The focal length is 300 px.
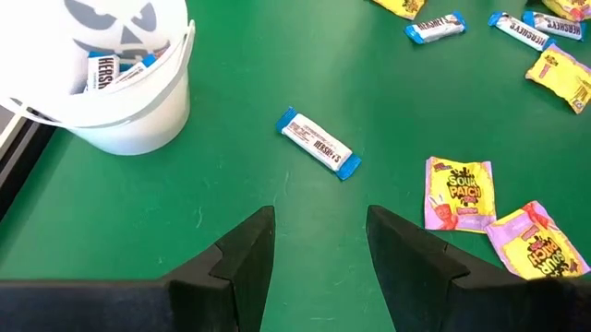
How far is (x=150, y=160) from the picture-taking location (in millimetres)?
293

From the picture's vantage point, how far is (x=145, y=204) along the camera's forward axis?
27.6 centimetres

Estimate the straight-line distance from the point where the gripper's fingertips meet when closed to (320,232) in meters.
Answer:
0.18

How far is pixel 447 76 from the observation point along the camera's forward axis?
1.246ft

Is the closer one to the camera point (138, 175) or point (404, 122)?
point (138, 175)

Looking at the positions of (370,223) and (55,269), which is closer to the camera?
(370,223)

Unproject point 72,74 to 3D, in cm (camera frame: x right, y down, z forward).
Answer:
(-22.0, -9.2, 28.9)

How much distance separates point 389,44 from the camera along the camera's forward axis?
38.9 centimetres

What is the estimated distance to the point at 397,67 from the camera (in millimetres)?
376

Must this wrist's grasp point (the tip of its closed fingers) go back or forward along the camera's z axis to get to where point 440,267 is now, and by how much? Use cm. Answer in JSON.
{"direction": "back", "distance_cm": 4.7}

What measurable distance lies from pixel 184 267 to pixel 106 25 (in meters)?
0.31

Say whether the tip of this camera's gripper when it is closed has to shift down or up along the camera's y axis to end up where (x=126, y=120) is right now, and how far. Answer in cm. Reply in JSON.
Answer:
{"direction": "up", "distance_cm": 5.4}

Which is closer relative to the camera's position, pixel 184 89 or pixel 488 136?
pixel 184 89

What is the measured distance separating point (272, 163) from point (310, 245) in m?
0.09

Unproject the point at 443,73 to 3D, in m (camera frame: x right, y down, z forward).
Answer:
(0.188, -0.122, 0.381)

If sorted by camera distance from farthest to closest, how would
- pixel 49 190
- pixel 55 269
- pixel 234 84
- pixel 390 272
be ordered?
1. pixel 234 84
2. pixel 49 190
3. pixel 55 269
4. pixel 390 272

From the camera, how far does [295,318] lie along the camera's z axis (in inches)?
10.01

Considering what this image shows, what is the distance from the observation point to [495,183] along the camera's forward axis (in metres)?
0.33

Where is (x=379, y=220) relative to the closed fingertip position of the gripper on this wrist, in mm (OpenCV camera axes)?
(15, -3, -17)

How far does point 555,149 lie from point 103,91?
46.4 cm

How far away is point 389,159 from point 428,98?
0.10 metres

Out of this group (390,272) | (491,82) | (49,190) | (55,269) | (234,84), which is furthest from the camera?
(491,82)

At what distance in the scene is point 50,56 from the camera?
0.864 ft

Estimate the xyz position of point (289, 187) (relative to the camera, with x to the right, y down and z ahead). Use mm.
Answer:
(-8, 19, 299)

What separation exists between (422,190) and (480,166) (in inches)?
2.81

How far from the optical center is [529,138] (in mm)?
356

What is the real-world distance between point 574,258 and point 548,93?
0.22 m
